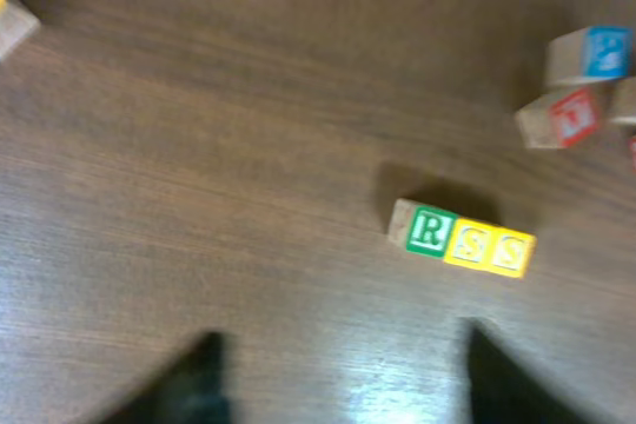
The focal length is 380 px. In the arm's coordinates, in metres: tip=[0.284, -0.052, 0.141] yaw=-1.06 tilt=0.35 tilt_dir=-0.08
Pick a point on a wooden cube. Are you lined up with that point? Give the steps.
Wooden cube: at (588, 53)
Where the gripper would land: (281, 222)
Error right in the picture ≈ 0.196 m
Error up in the picture ≈ 0.111 m
Picture right, in the arm's axes = (cos(yaw), sin(yaw)) = (cos(-1.06), sin(-1.06)) = (0.489, -0.872)
Picture up, in the arm's axes = (-sin(yaw), cos(yaw)) = (0.872, 0.489)
Move = error right × picture right + error up × picture up = 0.196 × (0.489, -0.872) + 0.111 × (0.872, 0.489) = (0.193, -0.117) m
Goal = tip + move = (0.284, -0.052) + (0.193, -0.117) = (0.477, -0.169) m
Length of the move = √(0.193² + (-0.117)²) = 0.226 m
Lined up (within 0.02 m)? 0.226 ≥ 0.02, so no
